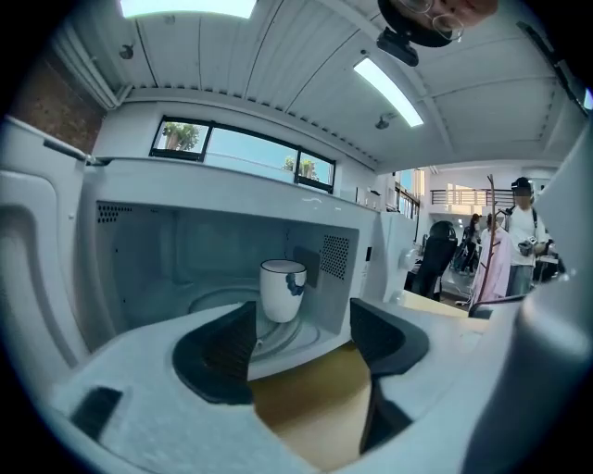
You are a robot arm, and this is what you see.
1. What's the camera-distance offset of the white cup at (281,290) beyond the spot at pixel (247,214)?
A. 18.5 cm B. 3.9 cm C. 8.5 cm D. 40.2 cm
C
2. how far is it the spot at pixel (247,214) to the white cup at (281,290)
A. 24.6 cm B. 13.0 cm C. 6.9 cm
B
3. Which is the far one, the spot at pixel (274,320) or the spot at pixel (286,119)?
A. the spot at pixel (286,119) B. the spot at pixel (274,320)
A
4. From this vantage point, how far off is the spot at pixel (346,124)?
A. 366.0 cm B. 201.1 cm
B
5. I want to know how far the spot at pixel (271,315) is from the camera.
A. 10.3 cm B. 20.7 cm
B
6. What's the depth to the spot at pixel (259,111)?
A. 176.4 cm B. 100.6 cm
A
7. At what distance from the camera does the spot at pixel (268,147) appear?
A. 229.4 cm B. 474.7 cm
A
